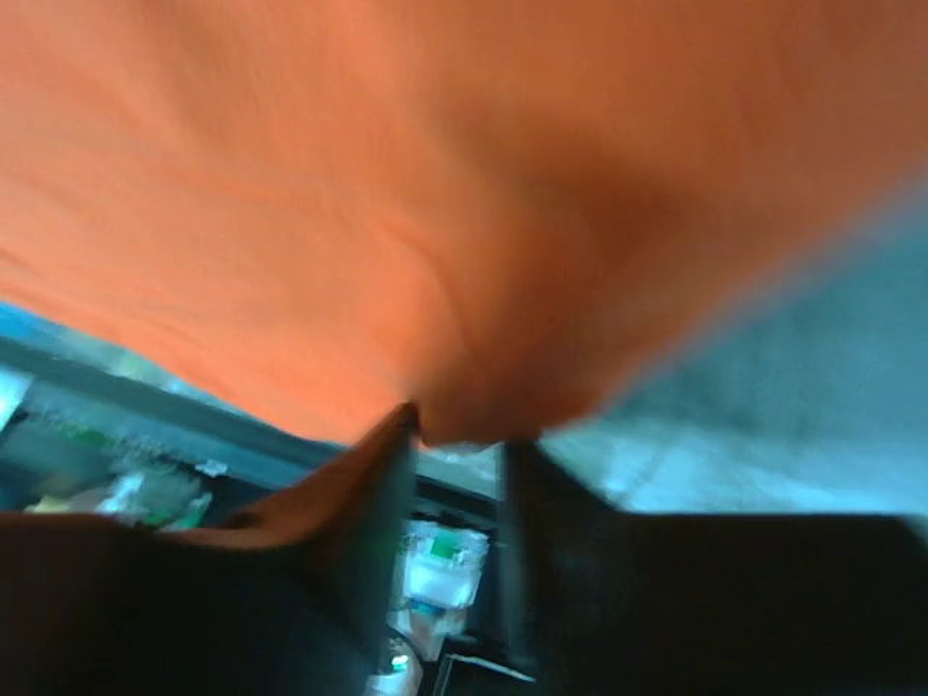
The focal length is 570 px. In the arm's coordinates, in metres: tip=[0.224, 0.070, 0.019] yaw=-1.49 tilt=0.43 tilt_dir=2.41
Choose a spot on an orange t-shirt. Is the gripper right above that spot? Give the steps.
Orange t-shirt: pixel (340, 209)
Going straight down, the gripper lands at: (455, 415)
Error right in the image: about -0.023 m
Error up in the image: about 0.062 m
Image right, in the arm's axes = (cos(yaw), sin(yaw)) = (cos(-1.49), sin(-1.49)) = (0.081, -0.997)
Image up, in the arm's axes = (-sin(yaw), cos(yaw)) = (0.997, 0.081)
Move = error right * image right + error up * image up = -0.023 * (0.081, -0.997) + 0.062 * (0.997, 0.081) = (0.060, 0.028) m
Goal = tip + move = (0.224, 0.070) + (0.060, 0.028) = (0.284, 0.098) m
Length of the move = sqrt(0.060^2 + 0.028^2) = 0.066 m
Lined up (within 0.02 m)? 0.066 >= 0.02, so no
